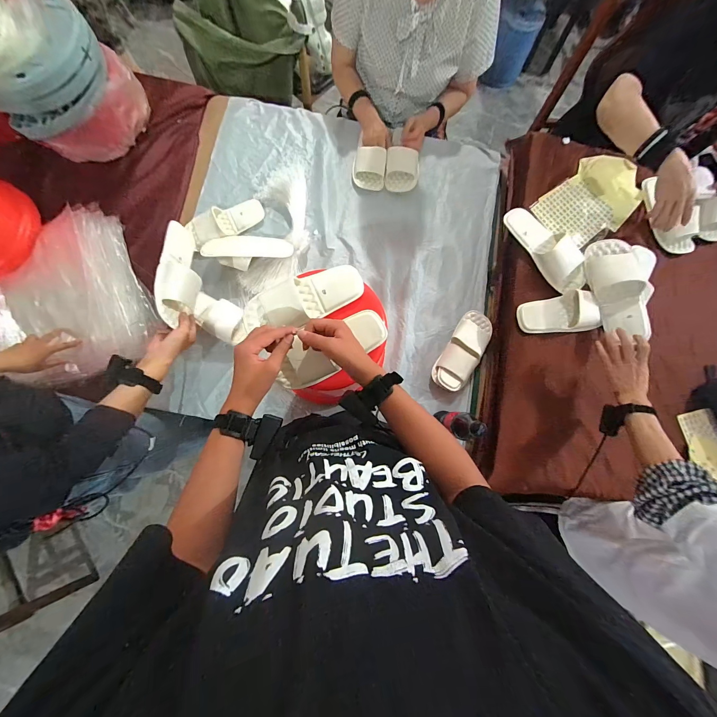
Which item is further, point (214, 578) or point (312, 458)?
point (312, 458)

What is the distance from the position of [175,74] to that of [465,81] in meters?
1.794

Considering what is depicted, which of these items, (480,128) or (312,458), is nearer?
(312,458)

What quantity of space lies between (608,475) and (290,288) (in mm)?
847

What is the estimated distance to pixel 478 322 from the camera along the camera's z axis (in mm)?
838

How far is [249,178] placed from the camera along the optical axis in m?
0.903

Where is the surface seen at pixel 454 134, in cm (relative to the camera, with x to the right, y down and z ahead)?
(54.5, -127.1, 171.0)

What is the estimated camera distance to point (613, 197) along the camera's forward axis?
86.6cm

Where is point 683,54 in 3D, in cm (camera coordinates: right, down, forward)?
(85.1, -79.5, 79.0)

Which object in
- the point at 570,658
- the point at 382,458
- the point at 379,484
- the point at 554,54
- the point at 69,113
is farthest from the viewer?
the point at 554,54

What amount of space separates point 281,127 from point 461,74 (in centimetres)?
55.8

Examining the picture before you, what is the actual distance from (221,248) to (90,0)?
2.967 ft

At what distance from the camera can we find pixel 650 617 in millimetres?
619

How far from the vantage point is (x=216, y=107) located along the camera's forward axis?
0.932 meters

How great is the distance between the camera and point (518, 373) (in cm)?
78.8

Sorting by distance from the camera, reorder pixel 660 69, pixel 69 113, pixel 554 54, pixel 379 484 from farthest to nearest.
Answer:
pixel 554 54 → pixel 660 69 → pixel 69 113 → pixel 379 484

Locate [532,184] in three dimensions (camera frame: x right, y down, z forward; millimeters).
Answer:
(494, -494, 854)

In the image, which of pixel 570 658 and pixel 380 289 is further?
pixel 380 289

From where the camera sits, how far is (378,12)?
0.761 metres

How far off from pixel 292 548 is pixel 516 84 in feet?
8.662

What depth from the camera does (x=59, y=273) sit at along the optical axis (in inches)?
31.09

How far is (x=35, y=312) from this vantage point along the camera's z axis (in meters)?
0.787

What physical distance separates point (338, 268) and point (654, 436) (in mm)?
694
